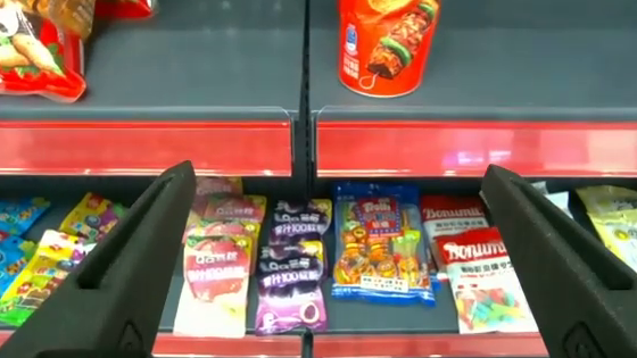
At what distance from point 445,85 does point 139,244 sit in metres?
0.26

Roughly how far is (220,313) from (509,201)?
1.758ft

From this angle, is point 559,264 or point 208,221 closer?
point 559,264

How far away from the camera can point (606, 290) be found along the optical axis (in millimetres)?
78

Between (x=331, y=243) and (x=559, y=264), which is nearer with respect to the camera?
(x=559, y=264)

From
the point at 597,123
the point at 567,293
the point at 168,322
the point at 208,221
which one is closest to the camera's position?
the point at 567,293

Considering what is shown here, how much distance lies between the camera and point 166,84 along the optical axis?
288mm

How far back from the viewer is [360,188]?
2.301 ft

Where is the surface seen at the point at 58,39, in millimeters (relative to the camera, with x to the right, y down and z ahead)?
(-196, -105, 282)

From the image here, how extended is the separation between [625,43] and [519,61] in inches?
4.41

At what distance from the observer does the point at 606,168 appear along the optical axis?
27.0cm

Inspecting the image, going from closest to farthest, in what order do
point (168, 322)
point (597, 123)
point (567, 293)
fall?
point (567, 293) → point (597, 123) → point (168, 322)

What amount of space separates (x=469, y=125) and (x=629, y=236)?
0.60 metres

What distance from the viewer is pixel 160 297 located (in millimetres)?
94

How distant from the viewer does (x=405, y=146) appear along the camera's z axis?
0.865 feet

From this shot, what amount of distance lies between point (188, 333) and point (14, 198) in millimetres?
480

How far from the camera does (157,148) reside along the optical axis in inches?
10.41

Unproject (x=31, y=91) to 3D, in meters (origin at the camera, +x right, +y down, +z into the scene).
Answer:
(-0.212, -0.065, 0.274)

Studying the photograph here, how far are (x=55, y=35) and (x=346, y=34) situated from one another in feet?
0.71

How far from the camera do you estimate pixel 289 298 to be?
57.4cm

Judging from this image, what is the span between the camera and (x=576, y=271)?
8.2 cm

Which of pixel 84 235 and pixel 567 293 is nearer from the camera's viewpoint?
pixel 567 293

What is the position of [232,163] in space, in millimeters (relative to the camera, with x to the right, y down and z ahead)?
(-61, -11, 266)
